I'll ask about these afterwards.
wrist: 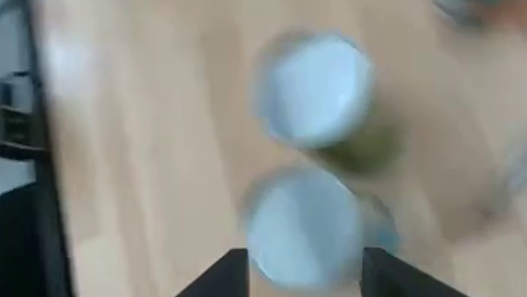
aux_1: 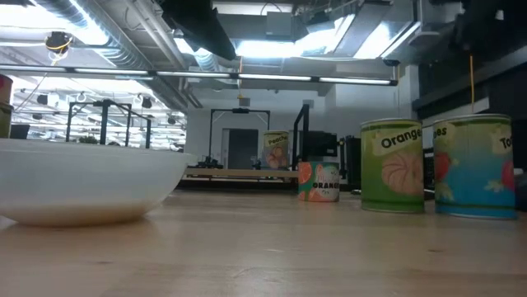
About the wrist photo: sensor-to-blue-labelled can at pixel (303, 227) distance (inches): 10
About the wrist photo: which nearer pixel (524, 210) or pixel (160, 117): pixel (524, 210)
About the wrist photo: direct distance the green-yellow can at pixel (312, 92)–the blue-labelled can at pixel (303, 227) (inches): 3
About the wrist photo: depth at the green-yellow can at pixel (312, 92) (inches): 10
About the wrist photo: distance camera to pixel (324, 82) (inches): 10
